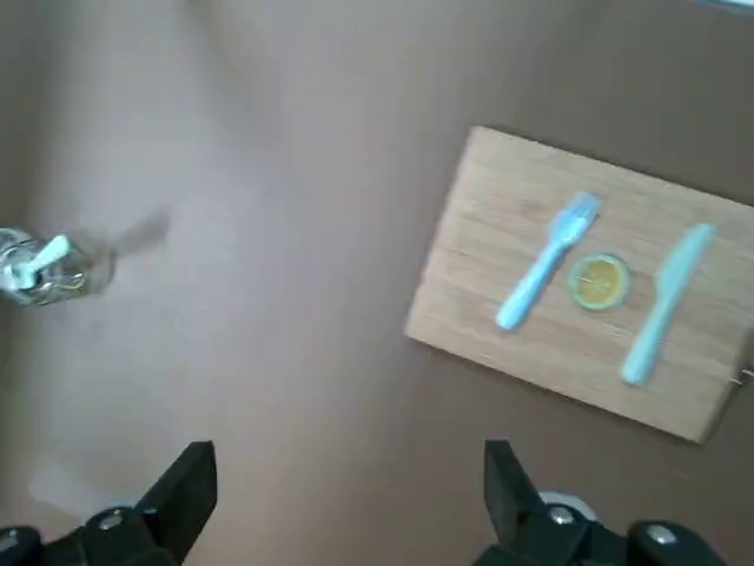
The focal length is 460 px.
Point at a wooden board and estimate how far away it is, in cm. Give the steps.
Pixel: (518, 224)
Edges: (557, 391), (630, 171)
Span in the image = sqrt((630 - 557)**2 + (391 - 171)**2) = 232 px
Physical span ~ 24.3 cm
Depth = focal length * physical span / span in the image = 460 * 24.3 / 232 = 48.2 cm
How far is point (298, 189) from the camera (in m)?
0.538
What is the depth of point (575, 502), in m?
0.531
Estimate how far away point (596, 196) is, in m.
0.464
